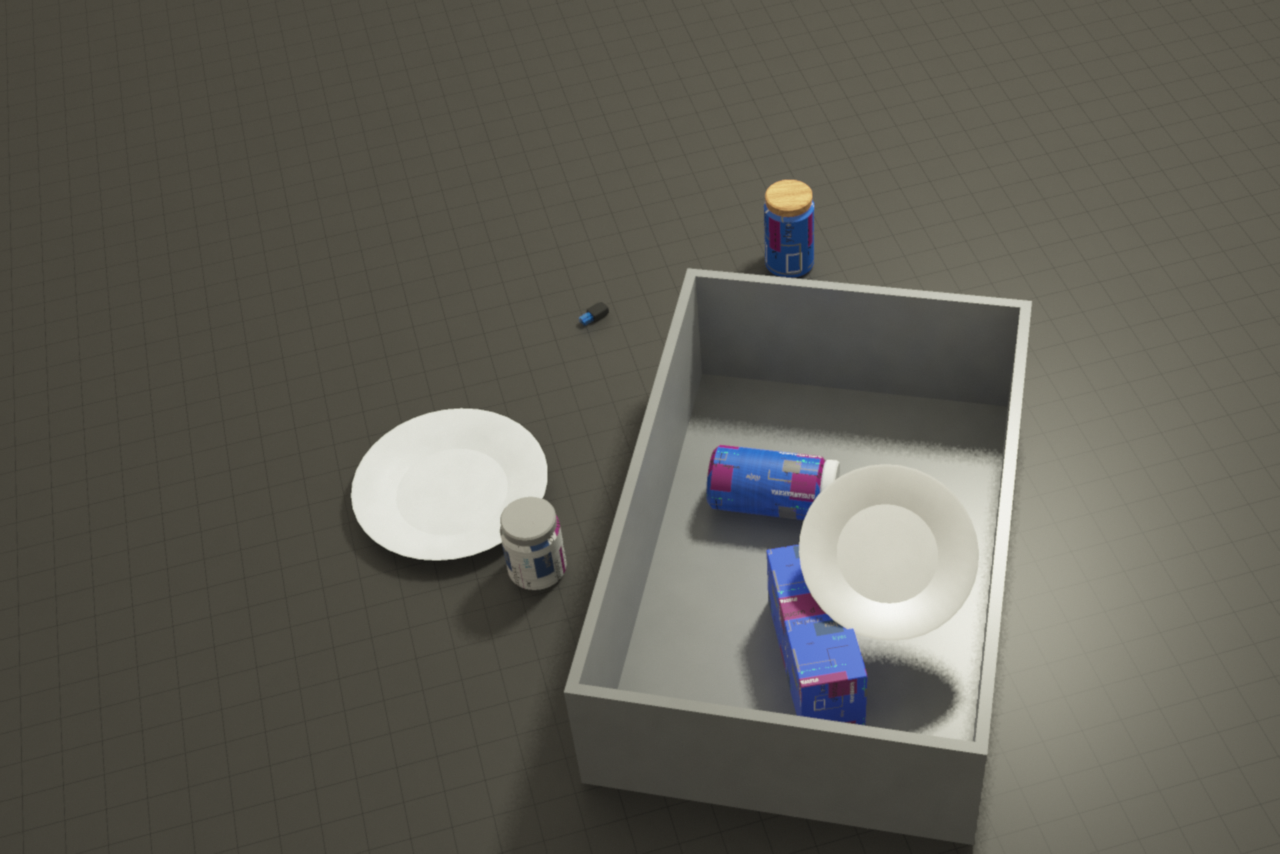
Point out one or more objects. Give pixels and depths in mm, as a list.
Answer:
- jar (532, 543): 1862 mm

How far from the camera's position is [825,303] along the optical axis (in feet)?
6.54

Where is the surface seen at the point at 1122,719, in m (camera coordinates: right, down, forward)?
(0.499, 0.302, 1.759)

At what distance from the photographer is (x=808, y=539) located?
5.810 ft

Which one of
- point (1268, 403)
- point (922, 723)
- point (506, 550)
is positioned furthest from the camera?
point (1268, 403)

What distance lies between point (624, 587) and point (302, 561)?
0.42m

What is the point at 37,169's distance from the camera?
2.51m

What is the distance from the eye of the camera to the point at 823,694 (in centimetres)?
171.6

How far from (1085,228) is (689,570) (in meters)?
0.76

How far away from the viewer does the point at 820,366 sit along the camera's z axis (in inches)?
81.61

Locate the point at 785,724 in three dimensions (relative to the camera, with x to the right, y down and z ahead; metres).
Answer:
(0.136, 0.278, 1.588)

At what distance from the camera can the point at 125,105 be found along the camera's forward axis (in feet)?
8.54

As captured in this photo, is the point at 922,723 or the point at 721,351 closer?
the point at 922,723

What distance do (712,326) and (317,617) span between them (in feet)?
1.91

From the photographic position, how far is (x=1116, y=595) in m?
1.86

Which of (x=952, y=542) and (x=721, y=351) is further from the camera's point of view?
(x=721, y=351)

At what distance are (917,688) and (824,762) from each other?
0.709 feet

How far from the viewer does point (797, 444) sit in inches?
80.27
